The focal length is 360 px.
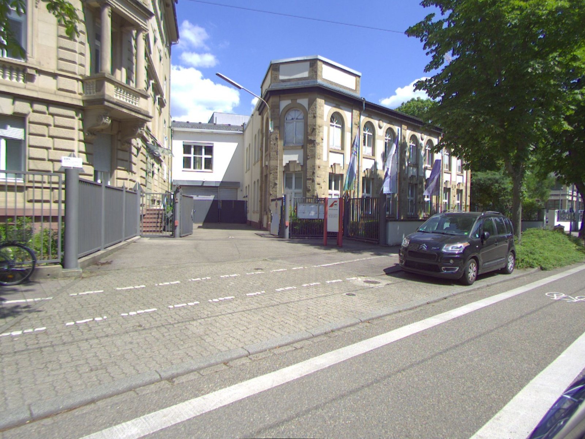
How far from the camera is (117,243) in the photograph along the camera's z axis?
1122 cm

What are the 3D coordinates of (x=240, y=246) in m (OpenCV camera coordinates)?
(-1.80, 0.90, 12.41)

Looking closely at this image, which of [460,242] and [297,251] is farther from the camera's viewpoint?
[297,251]

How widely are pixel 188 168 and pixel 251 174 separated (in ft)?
29.0

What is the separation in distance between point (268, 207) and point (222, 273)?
13.3 metres

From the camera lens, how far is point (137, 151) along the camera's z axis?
55.9 feet

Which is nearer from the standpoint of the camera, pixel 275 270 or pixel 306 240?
pixel 275 270

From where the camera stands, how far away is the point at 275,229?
1767 centimetres

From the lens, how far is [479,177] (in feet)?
122

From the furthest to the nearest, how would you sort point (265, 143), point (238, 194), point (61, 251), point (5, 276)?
point (238, 194)
point (265, 143)
point (61, 251)
point (5, 276)

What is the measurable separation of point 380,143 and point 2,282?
21.8 meters

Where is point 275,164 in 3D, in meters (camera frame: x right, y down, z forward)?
(-0.95, -3.06, 20.72)

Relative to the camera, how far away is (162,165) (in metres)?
27.4

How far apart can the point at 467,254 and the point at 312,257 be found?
4255 mm

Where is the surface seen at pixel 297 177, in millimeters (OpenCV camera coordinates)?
(272, -2344, 21238)

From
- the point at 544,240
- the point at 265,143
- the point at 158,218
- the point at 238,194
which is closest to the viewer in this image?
the point at 544,240

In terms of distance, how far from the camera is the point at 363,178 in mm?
24155

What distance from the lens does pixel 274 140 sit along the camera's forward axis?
20729 millimetres

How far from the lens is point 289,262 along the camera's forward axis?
394 inches

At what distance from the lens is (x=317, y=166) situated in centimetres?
2014

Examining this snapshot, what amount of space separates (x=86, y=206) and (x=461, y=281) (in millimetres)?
8962

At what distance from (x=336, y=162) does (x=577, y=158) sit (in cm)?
1341

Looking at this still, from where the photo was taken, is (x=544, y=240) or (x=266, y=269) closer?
(x=266, y=269)
